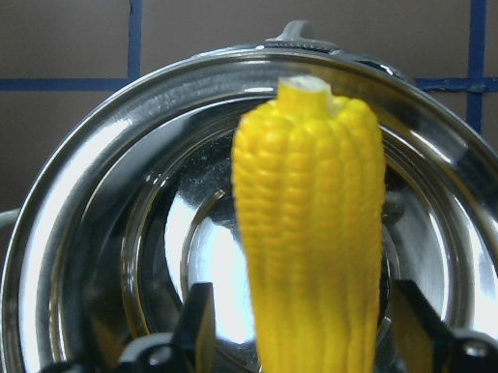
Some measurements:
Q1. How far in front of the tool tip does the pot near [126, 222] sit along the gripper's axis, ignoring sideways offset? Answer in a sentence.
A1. Counting only the direction the gripper points, the pot near [126, 222] is ahead of the jaw tips by 8.8 cm.

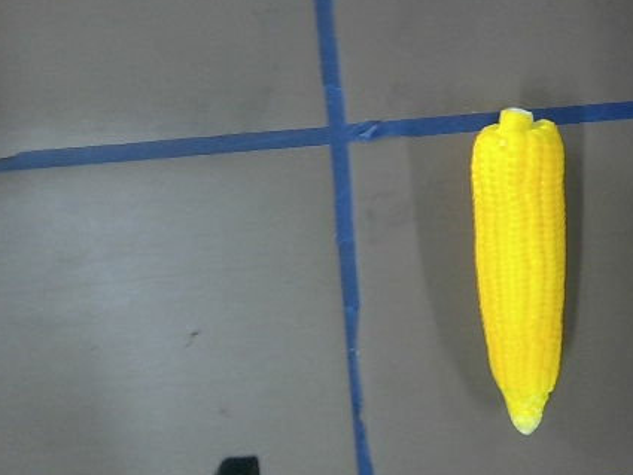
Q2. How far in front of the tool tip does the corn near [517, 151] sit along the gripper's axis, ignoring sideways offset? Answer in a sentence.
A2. Counting only the direction the gripper points, the corn near [517, 151] is ahead of the jaw tips by 19.1 cm.

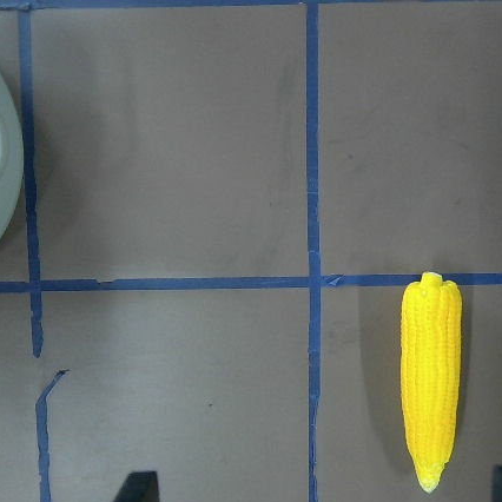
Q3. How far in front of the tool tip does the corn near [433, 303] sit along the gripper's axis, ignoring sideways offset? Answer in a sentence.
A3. Counting only the direction the gripper points, the corn near [433, 303] is ahead of the jaw tips by 27.4 cm.

